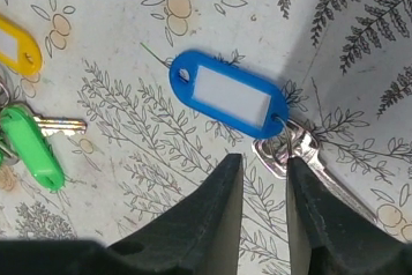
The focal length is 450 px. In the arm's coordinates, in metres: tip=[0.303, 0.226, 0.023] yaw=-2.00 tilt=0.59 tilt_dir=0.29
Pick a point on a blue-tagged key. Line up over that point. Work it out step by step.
Blue-tagged key: pixel (227, 94)
Spot straight below the gripper: (284, 140)
Error right in the image ≈ -0.022 m
Error up in the image ≈ 0.014 m
Image right, in the arm's axes = (cos(yaw), sin(yaw)) = (cos(-2.00), sin(-2.00)) = (-0.416, -0.909)
Image up, in the arm's axes = (-sin(yaw), cos(yaw)) = (0.909, -0.416)
Move = error right · image right + error up · image up = -0.022 · (-0.416, -0.909) + 0.014 · (0.909, -0.416) = (0.022, 0.014) m
Goal = tip + move = (0.303, 0.226) + (0.022, 0.014) = (0.325, 0.240) m
Distance to move = √(0.022² + 0.014²) = 0.026 m
Lined up before the move (within 0.02 m)? 0.026 ≥ 0.02, so no
